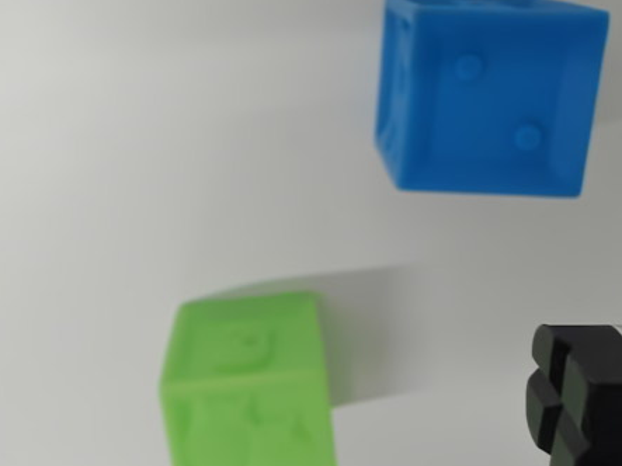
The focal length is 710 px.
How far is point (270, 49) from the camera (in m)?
0.250
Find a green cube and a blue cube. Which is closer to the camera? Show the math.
Green cube: pixel (245, 378), depth ~ 22.6 cm
Blue cube: pixel (487, 79), depth ~ 19.9 cm
Comparison: 19.9 < 22.6
Closer: blue cube
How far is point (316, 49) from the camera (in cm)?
24.9
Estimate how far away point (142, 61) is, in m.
0.251
